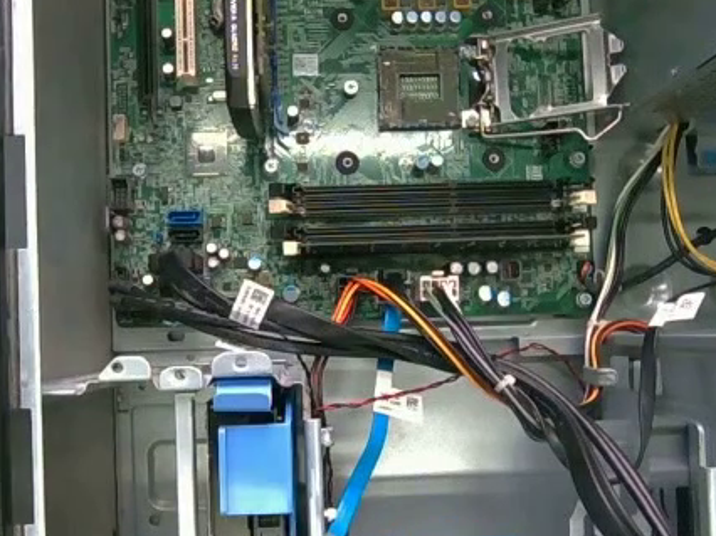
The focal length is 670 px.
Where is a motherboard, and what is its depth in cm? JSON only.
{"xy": [387, 74], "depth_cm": 34.3}
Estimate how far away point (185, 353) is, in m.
0.35
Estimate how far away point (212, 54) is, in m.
0.34
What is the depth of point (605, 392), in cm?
32.6
